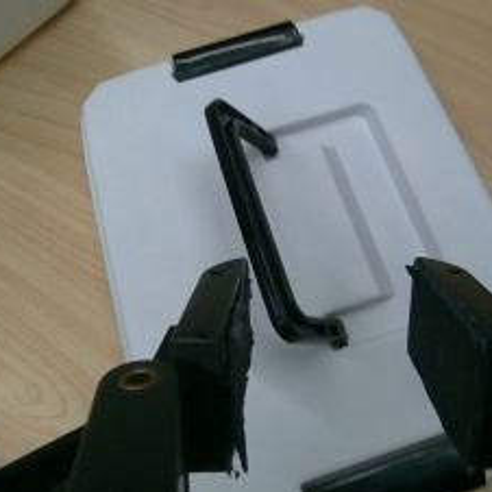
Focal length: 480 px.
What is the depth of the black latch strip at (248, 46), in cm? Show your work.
Physical span ≈ 6.9 cm
Edges: (173, 69), (296, 32)
Span in the image = √((296 - 173)² + (69 - 32)²) = 128 px
Depth = focal length × physical span / span in the image = 480 × 6.9 / 128 = 25.9 cm
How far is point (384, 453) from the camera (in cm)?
19.4
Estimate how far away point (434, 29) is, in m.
0.274
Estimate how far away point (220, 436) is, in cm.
7.5
